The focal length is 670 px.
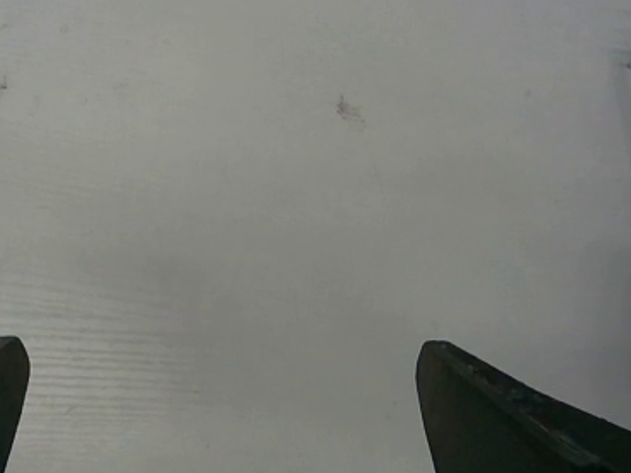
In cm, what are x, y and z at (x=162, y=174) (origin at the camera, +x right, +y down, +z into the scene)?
(-8.0, -3.2, 34.1)

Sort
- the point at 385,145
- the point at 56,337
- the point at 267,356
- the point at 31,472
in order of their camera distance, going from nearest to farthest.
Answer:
the point at 31,472, the point at 56,337, the point at 267,356, the point at 385,145

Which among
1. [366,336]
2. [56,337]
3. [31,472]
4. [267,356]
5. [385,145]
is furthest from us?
[385,145]

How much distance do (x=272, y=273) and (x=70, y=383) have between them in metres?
0.116

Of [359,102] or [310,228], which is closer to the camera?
[310,228]

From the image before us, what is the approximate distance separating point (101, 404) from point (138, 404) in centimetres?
1.7

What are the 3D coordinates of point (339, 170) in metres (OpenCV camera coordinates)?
(0.013, -0.037, 0.384)

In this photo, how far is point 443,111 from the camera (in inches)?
16.84

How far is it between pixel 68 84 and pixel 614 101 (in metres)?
0.371

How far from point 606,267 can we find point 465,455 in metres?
0.359

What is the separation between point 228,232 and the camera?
346 millimetres

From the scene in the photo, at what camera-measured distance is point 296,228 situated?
0.362m

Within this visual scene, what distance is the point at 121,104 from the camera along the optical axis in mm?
344

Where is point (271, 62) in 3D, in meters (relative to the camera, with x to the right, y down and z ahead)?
(-0.026, -0.100, 0.389)

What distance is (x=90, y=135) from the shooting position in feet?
1.091

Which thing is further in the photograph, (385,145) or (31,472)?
(385,145)

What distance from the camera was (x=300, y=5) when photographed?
41.0cm

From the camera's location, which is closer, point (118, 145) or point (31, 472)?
point (31, 472)

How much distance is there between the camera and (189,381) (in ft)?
1.031

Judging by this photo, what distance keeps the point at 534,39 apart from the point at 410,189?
164 millimetres

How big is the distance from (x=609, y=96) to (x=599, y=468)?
0.466 metres

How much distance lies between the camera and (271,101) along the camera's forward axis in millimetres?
381

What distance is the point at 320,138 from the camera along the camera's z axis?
386 mm
